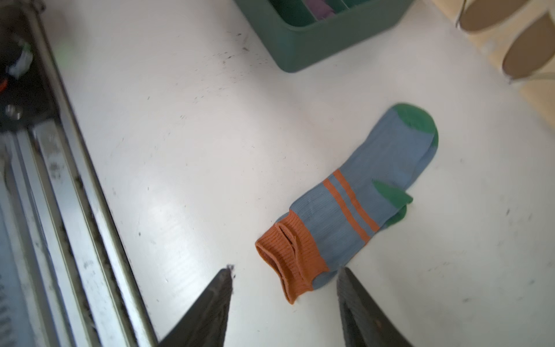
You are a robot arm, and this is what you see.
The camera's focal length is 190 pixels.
farther item, the point at x=197, y=64 vs the point at x=410, y=295: The point at x=197, y=64
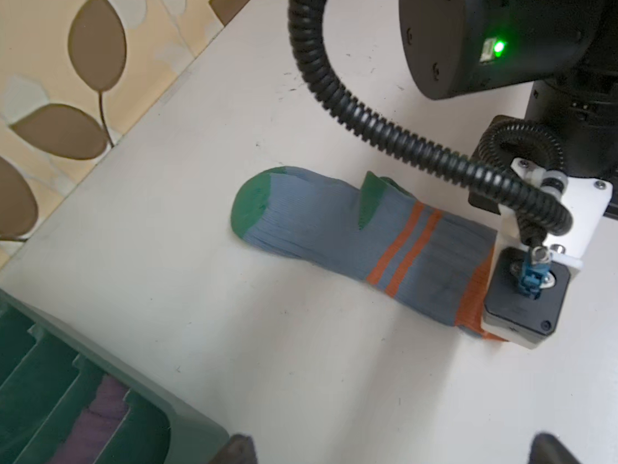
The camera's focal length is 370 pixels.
farther item, the point at x=266, y=126 vs the point at x=565, y=97: The point at x=266, y=126
